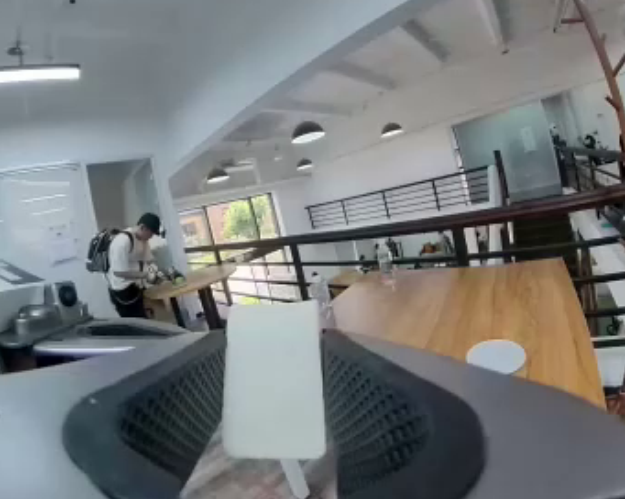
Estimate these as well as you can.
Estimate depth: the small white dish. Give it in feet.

~2.2 ft

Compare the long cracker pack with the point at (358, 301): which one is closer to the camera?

I don't see any long cracker pack in this image.

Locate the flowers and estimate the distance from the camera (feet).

I don't see the flowers anywhere in the frame.

